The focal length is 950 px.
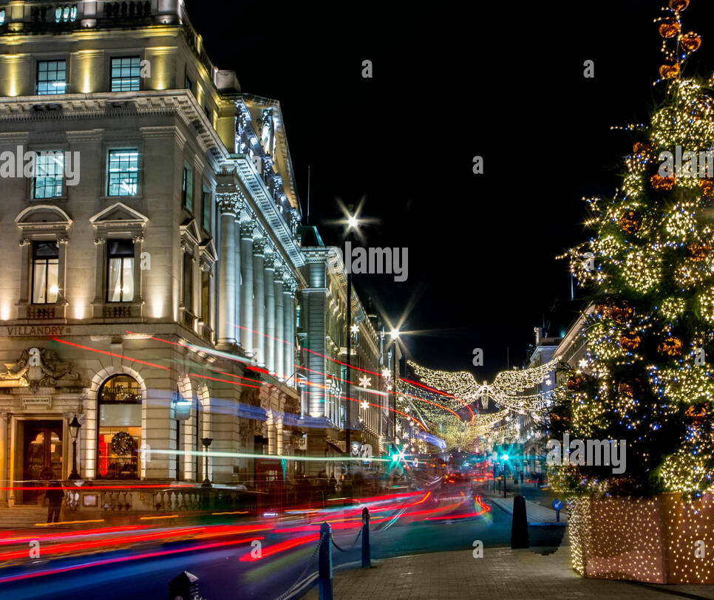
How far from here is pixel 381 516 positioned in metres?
42.8

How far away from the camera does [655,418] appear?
1594 cm

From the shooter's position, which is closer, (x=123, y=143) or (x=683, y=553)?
(x=683, y=553)

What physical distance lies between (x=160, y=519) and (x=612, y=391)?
19728 mm

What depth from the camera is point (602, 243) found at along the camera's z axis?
17.0m

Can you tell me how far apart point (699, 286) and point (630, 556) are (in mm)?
4636

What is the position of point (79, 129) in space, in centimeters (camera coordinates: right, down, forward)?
(-1157, -711, 3964)

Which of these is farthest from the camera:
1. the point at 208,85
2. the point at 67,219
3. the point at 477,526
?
the point at 208,85

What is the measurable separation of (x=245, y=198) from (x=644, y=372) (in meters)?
37.5

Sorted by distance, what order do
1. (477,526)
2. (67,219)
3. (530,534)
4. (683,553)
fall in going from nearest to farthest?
(683,553)
(530,534)
(477,526)
(67,219)

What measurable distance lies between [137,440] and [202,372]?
6.20 m

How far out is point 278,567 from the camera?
780 inches

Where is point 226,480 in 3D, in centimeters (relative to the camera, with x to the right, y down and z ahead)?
(-613, 849, 4467)

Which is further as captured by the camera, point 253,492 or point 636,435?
point 253,492

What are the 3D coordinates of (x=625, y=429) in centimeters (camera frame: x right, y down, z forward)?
(458, 221, 1611)

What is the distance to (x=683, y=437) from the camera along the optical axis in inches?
612

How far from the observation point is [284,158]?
68.6 m

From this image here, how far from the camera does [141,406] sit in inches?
1519

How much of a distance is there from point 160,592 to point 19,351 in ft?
83.4

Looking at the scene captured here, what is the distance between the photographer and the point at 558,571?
17275 mm

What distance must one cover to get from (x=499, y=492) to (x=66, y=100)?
47.0m

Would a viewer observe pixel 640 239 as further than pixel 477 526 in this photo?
No

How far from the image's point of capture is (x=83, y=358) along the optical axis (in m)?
38.4
